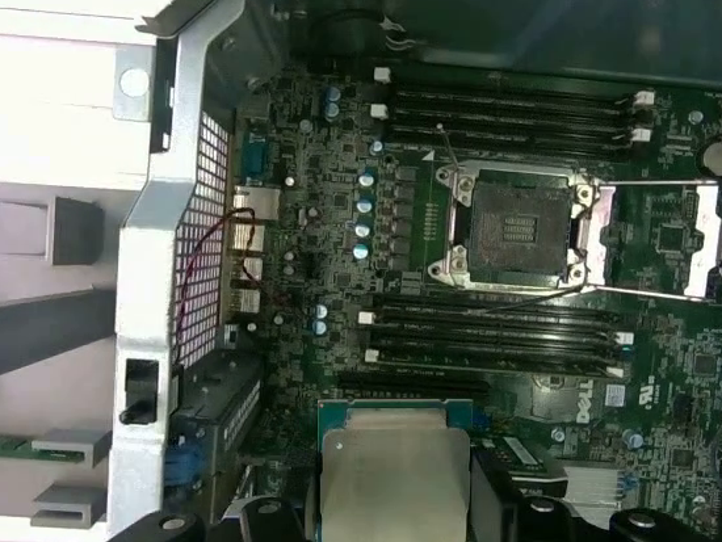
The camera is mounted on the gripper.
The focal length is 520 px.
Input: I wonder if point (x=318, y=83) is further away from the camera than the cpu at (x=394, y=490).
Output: yes
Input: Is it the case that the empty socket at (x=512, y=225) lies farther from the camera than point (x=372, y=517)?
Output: yes
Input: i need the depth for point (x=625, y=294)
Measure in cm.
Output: about 31.1 centimeters
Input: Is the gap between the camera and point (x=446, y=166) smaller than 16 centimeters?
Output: no
